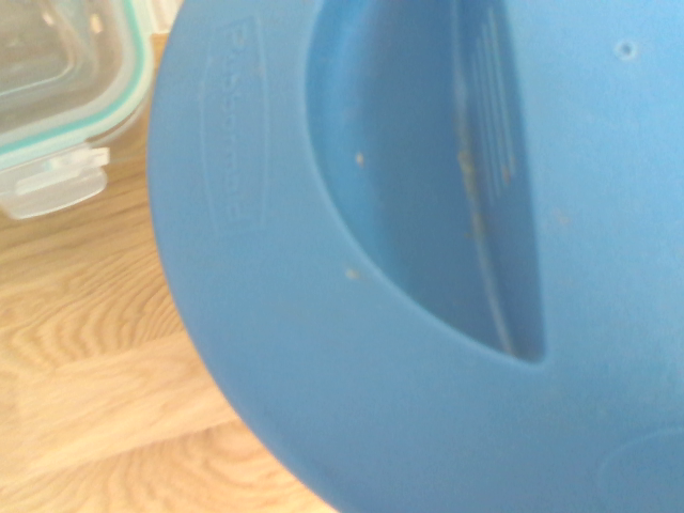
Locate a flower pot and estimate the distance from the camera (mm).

I don't see any flower pot in this image.

how far away is the teal-rimmed box at (53, 97) from the camera in this shot
No need to be exact.

Around 295 millimetres

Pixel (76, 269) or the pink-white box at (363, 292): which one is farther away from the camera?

I don't see any pink-white box in this image.

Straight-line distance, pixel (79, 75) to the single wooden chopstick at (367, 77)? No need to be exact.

There isn't a single wooden chopstick in this view.

